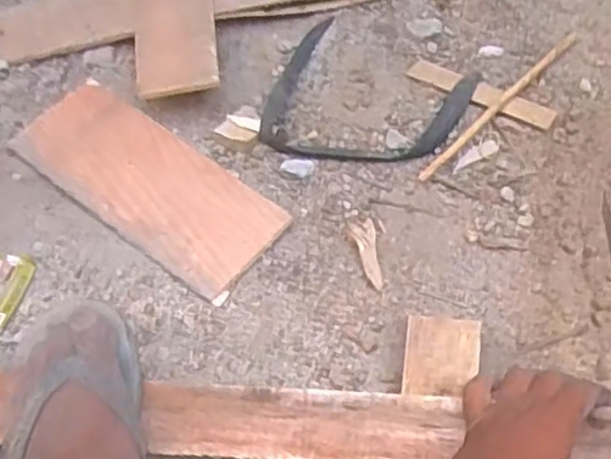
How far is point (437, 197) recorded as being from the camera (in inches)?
27.93

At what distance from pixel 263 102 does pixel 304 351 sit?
284 millimetres

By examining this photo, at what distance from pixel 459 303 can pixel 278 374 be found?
0.172m

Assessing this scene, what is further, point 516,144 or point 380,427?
point 516,144

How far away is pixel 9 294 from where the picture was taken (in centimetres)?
70.5

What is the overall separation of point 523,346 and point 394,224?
0.553ft

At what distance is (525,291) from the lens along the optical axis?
2.137 ft

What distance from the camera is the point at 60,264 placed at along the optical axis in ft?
2.356

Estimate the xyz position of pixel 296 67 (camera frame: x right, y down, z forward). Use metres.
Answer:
(-0.007, -0.174, 0.825)

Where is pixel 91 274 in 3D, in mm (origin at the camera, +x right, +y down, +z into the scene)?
(-196, 44, 710)

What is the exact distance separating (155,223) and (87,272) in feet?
0.252

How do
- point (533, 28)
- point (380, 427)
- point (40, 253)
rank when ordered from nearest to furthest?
point (380, 427) → point (40, 253) → point (533, 28)

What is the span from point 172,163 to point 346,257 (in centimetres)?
20.1

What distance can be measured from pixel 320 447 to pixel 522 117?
1.314 feet

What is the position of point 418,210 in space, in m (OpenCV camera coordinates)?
(0.109, -0.018, 0.705)

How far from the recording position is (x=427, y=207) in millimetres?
704

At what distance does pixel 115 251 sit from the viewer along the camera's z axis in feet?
2.358

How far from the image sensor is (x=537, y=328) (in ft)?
2.054

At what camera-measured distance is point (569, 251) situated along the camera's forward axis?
2.196 ft

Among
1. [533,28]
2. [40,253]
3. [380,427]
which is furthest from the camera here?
[533,28]

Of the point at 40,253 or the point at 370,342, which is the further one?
the point at 40,253

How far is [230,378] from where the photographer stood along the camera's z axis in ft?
2.101

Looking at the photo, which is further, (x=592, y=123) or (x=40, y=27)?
(x=40, y=27)
